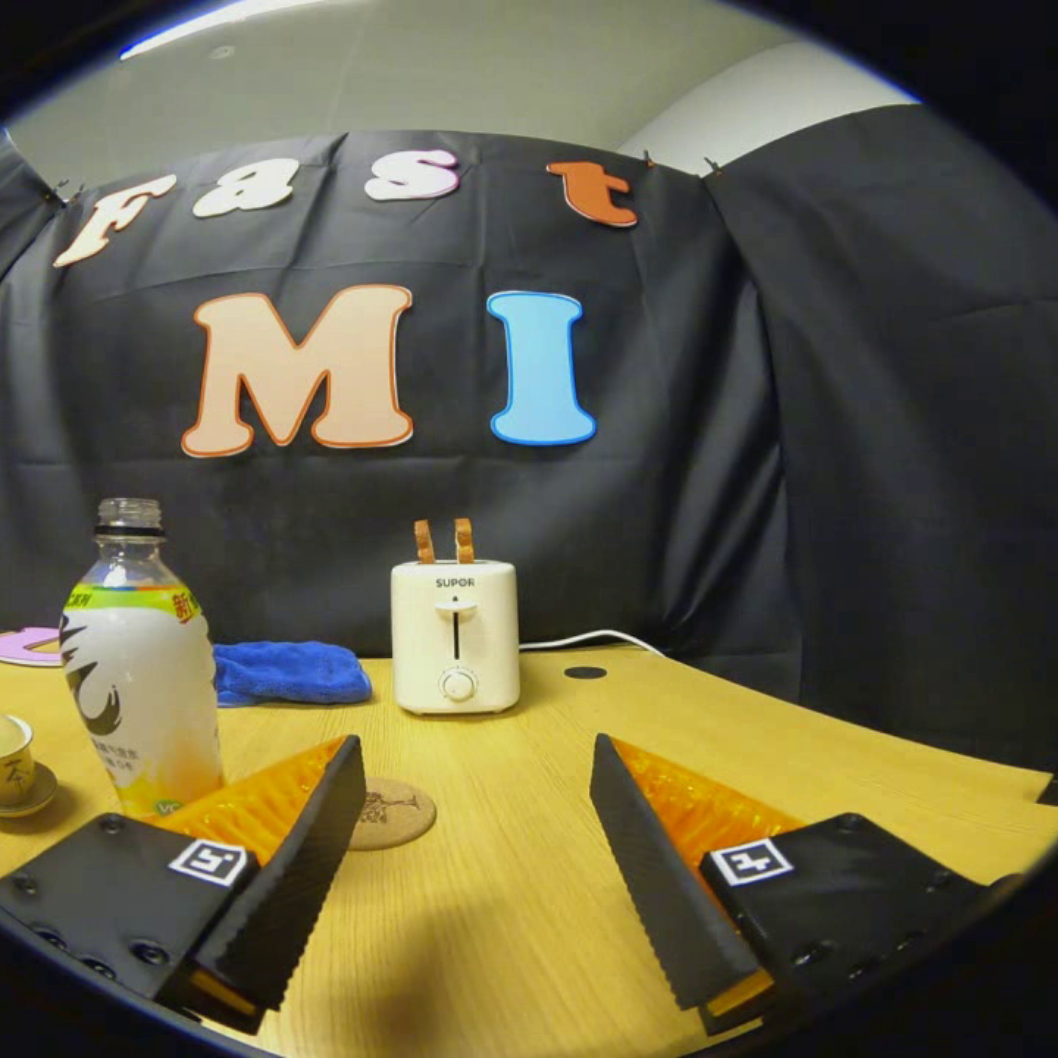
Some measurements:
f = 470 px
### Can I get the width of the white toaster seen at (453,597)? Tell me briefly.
Something like 12.4 cm.

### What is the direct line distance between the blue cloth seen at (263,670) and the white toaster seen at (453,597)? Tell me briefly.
My estimate is 24.2 cm.

